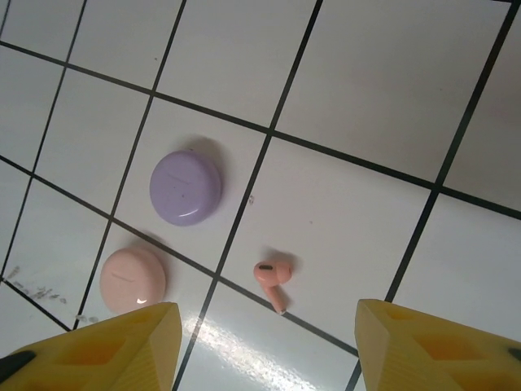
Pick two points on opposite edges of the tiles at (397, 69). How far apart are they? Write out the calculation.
Actual size ≈ 9.5 cm
Opposite edges: (311, 37), (470, 96)
Size in pixels = √((470 − 311)² + (96 − 37)²) = 170 px
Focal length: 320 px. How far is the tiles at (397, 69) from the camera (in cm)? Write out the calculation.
Distance from the camera = focal length × actual size ÷ size in pixels = 320 × 9.5 ÷ 170 = 17.9 cm
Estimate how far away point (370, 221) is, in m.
0.179
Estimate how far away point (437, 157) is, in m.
0.168
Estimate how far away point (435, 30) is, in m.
0.171
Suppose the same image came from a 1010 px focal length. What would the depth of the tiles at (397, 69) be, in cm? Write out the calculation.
Distance from the camera = focal length × actual size ÷ size in pixels = 1010 × 9.5 ÷ 170 = 56.4 cm
